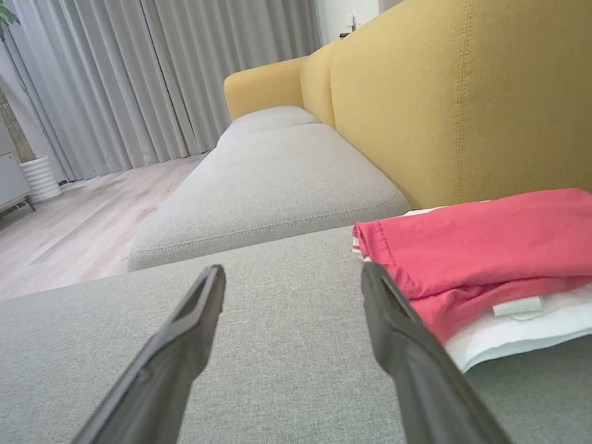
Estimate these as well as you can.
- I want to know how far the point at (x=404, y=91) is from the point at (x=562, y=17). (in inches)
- ~10 in
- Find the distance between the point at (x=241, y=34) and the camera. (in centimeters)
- ~332 cm
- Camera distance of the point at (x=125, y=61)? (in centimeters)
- ~331 cm
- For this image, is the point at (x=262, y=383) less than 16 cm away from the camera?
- No
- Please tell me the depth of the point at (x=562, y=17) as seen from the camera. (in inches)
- ~19 in
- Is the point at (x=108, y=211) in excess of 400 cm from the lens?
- No
